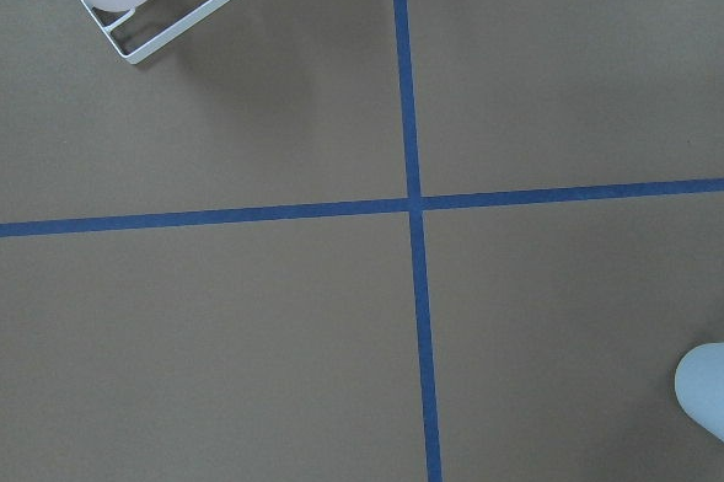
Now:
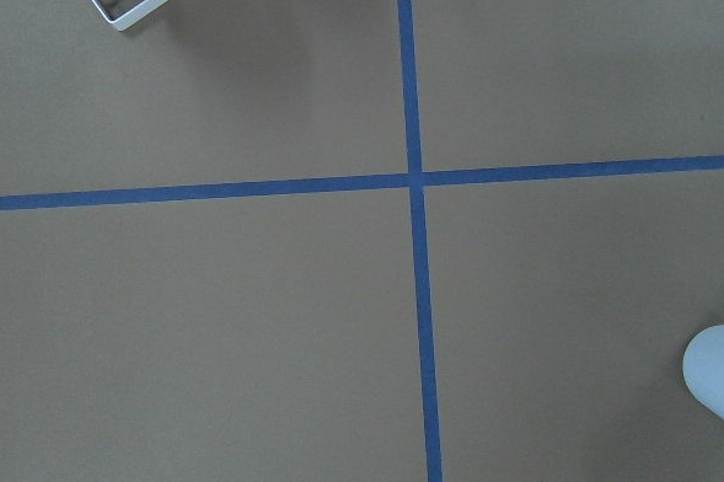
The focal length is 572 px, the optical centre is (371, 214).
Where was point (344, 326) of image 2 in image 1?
[347, 345]
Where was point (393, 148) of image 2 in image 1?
[393, 174]
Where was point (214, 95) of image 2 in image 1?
[222, 124]
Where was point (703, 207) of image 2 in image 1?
[692, 228]
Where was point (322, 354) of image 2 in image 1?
[326, 373]
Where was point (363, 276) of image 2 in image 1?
[364, 296]
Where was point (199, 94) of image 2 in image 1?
[208, 123]
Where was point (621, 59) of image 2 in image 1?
[610, 88]
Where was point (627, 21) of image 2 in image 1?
[615, 51]
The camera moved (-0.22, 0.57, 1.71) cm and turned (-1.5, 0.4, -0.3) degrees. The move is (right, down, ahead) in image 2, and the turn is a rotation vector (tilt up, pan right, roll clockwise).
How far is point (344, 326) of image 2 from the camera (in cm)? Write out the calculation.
In image 1: (347, 345)
Lens distortion: small
Corrected for the turn = (347, 345) rotated by (1.5, -0.4, 0.3) degrees = (343, 329)
Disparity in y = 329 - 326 = 3 px, too small to triangulate
Estimated depth ~ 38.5 cm
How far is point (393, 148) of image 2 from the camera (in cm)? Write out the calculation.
In image 1: (393, 174)
Lens distortion: small
Corrected for the turn = (393, 174) rotated by (1.5, -0.4, 0.3) degrees = (389, 159)
Disparity in y = 159 - 148 = 11 px
Pixels from centre = 159 - 214 = -55 px
Depth = (focal length * move down - pixels from centre * move ahead) / disparity = (572 * 0.57 - (-55) * 1.71) / 11 = (326.04 - (-94.05)) / 11 = 420.09 / 11 = 38.2 cm
